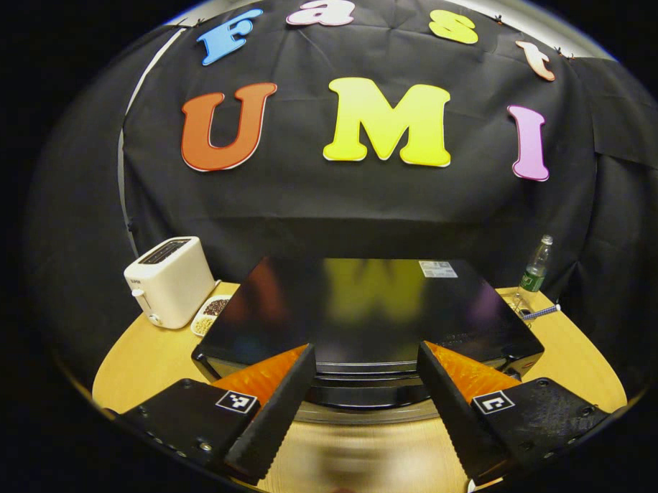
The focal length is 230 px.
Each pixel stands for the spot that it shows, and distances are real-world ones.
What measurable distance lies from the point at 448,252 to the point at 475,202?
179mm

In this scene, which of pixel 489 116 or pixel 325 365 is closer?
pixel 325 365

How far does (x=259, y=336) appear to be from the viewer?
0.572 feet

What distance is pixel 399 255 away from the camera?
58.3 cm

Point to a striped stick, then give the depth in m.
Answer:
[541, 312], 0.241 m

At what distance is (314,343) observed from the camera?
0.542 feet

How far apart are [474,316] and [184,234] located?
72.4 cm

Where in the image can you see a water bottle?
[536,267]

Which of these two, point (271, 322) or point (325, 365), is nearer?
point (325, 365)

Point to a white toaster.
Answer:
(169,281)

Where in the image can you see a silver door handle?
(367, 413)

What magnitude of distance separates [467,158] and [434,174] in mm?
110

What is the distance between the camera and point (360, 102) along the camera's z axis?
1.495 ft

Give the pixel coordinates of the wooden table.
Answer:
(144, 360)

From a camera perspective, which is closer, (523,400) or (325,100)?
(523,400)

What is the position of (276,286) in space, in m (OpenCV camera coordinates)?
(-0.060, 0.049, 0.247)

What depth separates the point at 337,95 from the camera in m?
0.452

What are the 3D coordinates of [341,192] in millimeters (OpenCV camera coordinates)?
(27, -147, 539)

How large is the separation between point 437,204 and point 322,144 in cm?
33.4

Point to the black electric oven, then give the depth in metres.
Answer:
[367,310], 0.201 metres

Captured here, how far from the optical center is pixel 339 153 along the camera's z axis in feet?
1.662

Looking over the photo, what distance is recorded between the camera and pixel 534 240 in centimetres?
51.6

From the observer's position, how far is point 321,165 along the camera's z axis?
521 mm
